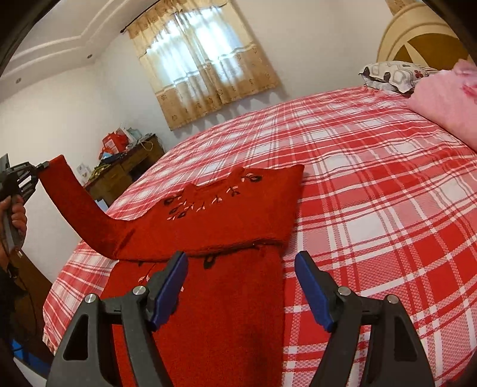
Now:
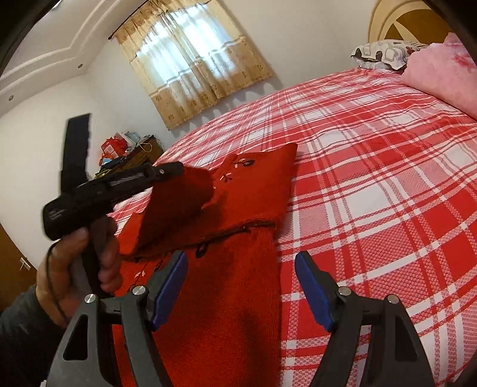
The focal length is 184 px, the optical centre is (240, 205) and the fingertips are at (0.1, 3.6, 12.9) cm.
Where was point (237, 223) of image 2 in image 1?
[243, 238]
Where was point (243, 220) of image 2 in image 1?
[249, 235]
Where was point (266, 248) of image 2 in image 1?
[272, 265]
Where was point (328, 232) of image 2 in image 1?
[328, 254]
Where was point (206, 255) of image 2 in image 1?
[214, 267]
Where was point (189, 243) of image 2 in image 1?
[195, 252]
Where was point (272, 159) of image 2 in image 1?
[280, 178]
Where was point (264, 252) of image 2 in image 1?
[270, 269]
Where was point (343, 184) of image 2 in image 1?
[345, 209]
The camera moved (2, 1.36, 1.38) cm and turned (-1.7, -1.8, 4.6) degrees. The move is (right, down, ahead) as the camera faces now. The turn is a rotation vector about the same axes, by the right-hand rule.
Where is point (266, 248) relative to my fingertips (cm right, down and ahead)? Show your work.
Match in image 1: (272, 265)
Lens distortion: too large to triangulate
Depth by eye ≈ 16.8 cm
Right of the camera = (x − centre x) × depth / focal length = (266 − 240) × 16.8 / 184 = 2.4 cm
Down from the camera = (y − centre y) × depth / focal length = (248 − 205) × 16.8 / 184 = 3.9 cm
From the fingertips = (right, down, depth) − fingertips = (2.4, 3.9, 16.8) − (0.1, 3.6, 12.9) = (2.3, 0.3, 3.9) cm
Between the fingers? no
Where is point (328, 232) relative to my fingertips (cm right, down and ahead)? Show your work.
Match in image 1: (328, 254)
Lens distortion: too large to triangulate
Depth by eye ≈ 15.7 cm
Right of the camera ≈ 8.3 cm
Down from the camera ≈ 2.6 cm
From the fingertips = (right, down, depth) − fingertips = (8.3, 2.6, 15.7) − (0.1, 3.6, 12.9) = (8.2, -1.0, 2.8) cm
Between the fingers? no
